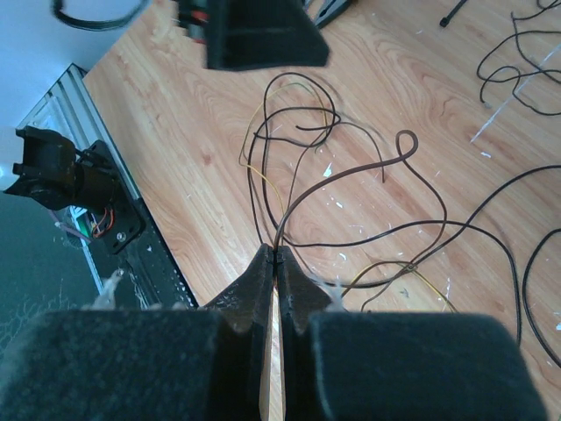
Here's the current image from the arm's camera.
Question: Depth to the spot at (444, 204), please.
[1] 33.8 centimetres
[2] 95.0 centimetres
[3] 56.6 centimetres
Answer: 1

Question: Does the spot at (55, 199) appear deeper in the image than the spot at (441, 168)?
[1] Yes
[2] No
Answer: 1

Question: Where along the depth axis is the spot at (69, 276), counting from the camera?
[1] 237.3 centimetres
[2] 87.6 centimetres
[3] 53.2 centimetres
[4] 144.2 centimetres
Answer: 3

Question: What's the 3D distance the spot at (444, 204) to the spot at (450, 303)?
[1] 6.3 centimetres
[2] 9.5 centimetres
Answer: 2

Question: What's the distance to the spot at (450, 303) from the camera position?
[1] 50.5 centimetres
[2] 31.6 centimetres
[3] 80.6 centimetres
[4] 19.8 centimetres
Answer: 2

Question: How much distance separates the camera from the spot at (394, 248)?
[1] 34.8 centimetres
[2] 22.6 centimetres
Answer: 1

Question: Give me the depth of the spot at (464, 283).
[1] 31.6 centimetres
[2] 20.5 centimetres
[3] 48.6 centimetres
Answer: 1

